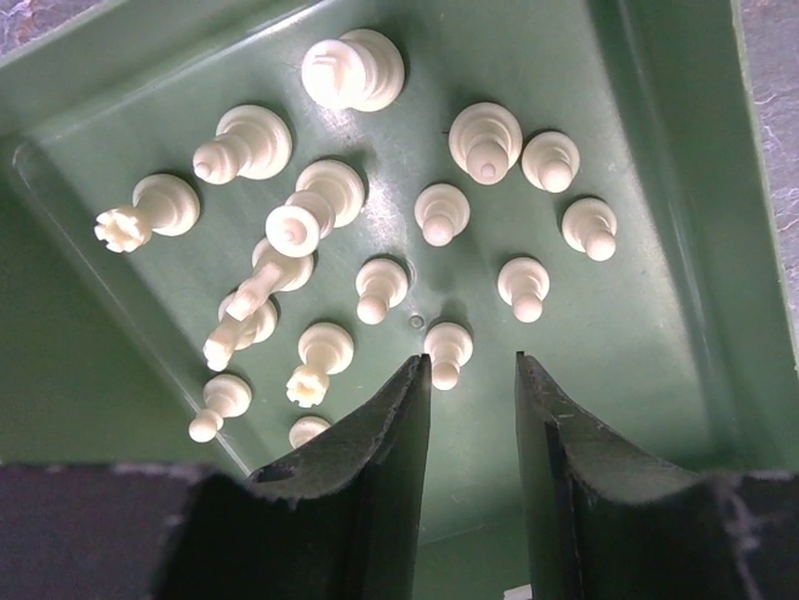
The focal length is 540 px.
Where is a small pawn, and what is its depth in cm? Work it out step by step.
Location: (446, 354)
Edge pixels: (441, 323), (457, 376)
Size in the image = √((457 − 441)² + (376 − 323)²) = 55 px
True size ≈ 1.8 cm
Depth = focal length × true size / size in the image = 540 × 1.8 / 55 = 17.7 cm
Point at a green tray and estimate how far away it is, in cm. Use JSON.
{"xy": [678, 188], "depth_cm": 15.6}
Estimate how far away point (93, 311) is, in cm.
16.6
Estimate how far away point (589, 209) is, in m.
0.155
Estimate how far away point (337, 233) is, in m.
0.163
